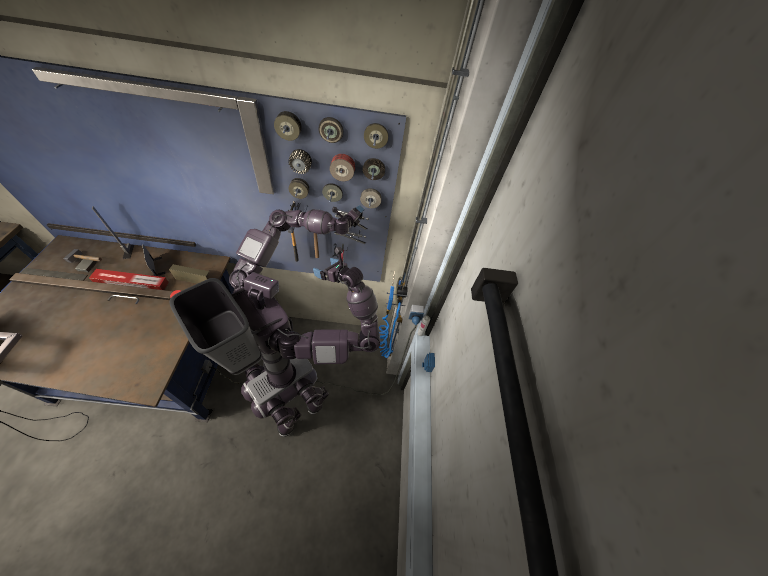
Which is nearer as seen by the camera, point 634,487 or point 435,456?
point 634,487

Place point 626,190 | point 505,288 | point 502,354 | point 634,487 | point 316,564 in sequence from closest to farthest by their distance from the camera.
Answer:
point 634,487 < point 626,190 < point 502,354 < point 505,288 < point 316,564

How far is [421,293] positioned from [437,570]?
1264mm

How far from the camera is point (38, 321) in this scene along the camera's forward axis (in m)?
1.996

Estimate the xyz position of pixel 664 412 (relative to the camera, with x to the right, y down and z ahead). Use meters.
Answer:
(0.370, 0.164, 0.419)

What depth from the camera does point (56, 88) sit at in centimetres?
148.8

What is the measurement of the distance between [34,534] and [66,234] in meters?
2.026

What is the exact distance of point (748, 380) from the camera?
333mm

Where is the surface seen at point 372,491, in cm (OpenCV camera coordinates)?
(-8.6, 151.7, 236.6)

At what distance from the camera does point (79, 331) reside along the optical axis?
1.986m

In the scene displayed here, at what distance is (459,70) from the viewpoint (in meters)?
1.050

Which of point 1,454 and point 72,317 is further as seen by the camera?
point 1,454

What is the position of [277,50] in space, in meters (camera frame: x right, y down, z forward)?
(-0.454, -1.013, 1.354)

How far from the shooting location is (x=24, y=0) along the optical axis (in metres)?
1.283

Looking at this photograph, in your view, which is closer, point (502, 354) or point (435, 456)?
point (502, 354)

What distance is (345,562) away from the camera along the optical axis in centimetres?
211.3

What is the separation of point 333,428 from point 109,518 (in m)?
1.547

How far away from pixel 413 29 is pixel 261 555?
10.011ft

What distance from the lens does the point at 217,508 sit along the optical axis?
7.250 feet

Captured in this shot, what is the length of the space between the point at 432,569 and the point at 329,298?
1.997m

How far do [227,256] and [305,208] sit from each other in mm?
875

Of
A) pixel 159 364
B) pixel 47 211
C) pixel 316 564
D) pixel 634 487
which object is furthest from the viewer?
pixel 47 211

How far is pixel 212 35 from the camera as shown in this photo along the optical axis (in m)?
1.329
